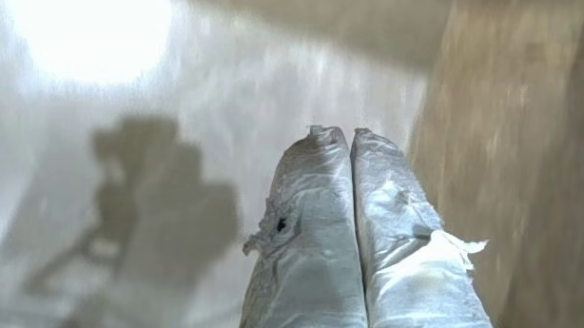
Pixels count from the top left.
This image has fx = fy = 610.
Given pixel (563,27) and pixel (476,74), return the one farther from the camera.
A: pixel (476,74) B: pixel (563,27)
A
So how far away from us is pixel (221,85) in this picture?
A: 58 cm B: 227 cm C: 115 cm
A
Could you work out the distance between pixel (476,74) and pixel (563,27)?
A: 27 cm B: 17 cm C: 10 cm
C
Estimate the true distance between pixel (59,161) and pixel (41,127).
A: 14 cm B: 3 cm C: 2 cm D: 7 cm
B
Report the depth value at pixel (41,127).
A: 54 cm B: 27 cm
A
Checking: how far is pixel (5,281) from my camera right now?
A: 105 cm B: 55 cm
B
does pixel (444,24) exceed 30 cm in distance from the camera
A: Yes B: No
A
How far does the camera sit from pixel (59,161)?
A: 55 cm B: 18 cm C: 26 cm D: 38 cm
A
